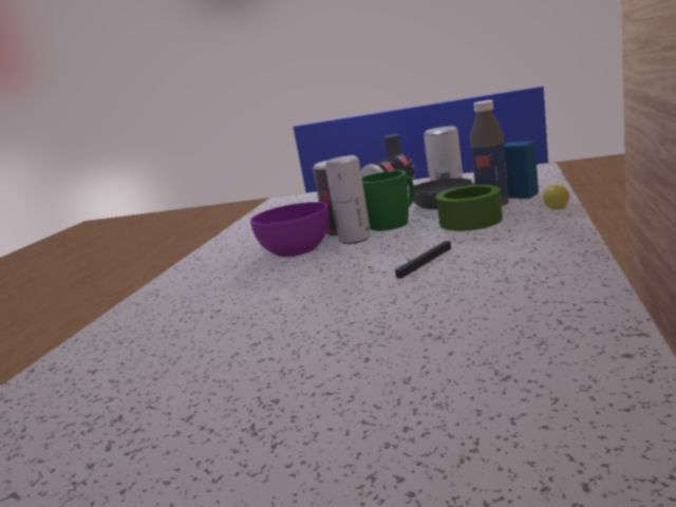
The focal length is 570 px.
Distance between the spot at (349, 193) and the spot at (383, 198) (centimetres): 7
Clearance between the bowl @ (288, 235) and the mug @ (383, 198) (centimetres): 6
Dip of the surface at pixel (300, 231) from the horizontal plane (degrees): 82
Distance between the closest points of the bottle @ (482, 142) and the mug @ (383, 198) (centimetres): 10
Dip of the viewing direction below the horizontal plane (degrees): 17
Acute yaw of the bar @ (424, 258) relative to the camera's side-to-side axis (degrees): 47
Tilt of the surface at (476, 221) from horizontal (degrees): 90
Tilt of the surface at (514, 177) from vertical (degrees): 0
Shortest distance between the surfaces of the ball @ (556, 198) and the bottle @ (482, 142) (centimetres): 8
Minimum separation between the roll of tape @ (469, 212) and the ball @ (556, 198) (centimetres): 6
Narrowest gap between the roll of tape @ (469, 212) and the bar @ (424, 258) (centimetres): 8
